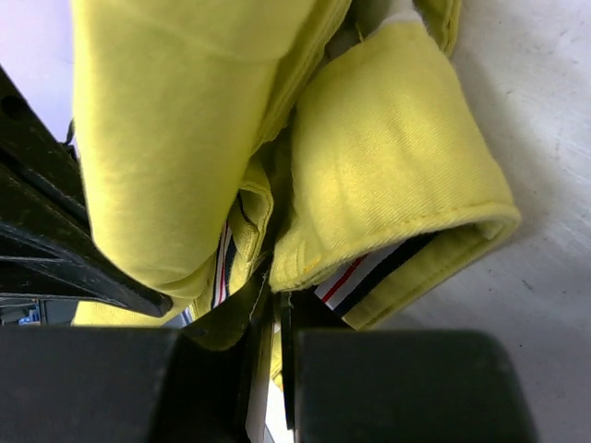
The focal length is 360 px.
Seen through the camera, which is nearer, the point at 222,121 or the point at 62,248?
the point at 222,121

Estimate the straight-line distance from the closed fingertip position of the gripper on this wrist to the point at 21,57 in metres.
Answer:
0.838

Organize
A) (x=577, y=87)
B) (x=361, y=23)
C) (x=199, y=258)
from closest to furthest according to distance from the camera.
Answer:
(x=577, y=87)
(x=361, y=23)
(x=199, y=258)

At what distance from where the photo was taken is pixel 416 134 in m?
0.072

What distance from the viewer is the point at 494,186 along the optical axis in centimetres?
6.8

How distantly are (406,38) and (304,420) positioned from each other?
0.253ft

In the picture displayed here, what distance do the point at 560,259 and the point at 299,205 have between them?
0.061 metres

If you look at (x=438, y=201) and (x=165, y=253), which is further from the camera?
(x=165, y=253)

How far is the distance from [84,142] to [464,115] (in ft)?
0.256

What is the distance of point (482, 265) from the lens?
91mm

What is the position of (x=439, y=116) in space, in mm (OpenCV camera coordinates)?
(29, -22, 72)

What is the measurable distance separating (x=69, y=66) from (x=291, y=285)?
0.874 m

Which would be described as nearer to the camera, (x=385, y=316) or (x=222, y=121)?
(x=222, y=121)

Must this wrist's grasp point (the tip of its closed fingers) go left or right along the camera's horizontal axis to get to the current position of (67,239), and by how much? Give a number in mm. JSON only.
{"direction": "left", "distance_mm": 67}

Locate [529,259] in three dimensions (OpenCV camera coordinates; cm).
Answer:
(5.2, 0.7, 8.0)

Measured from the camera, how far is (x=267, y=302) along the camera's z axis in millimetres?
100

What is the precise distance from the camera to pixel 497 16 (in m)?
0.075

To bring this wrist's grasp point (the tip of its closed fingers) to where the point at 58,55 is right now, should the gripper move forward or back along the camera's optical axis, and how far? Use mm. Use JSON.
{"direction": "forward", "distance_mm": 577}

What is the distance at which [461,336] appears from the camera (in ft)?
0.113

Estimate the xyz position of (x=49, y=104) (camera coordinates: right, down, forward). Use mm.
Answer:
(-533, -265, 772)

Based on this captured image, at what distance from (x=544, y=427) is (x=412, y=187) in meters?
0.068

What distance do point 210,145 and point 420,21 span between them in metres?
0.053

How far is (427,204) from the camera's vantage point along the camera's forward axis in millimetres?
69

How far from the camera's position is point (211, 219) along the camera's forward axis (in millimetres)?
98

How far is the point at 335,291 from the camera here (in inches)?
5.61

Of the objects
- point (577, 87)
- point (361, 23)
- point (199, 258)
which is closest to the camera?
point (577, 87)

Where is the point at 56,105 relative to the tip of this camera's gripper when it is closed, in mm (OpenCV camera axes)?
(-516, -282, 632)
